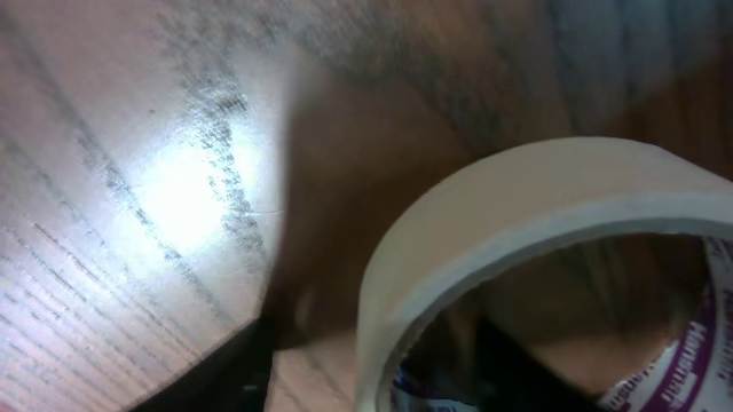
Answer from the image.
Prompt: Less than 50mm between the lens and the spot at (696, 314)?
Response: no

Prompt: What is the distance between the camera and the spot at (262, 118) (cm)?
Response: 6.9cm

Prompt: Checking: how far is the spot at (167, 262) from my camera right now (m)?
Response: 0.086m

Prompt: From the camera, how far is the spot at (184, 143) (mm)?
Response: 72mm

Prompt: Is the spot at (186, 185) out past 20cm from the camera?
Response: no

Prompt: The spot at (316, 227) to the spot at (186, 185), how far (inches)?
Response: 1.1in

